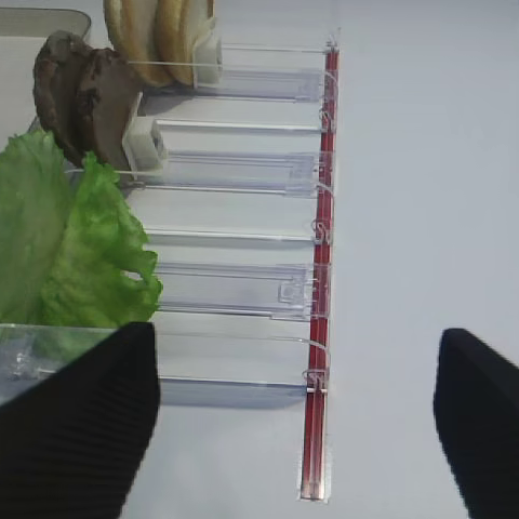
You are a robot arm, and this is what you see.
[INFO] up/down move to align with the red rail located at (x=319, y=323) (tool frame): 0.10 m down
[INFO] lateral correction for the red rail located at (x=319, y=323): right
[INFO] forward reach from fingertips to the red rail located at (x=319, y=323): 0.18 m
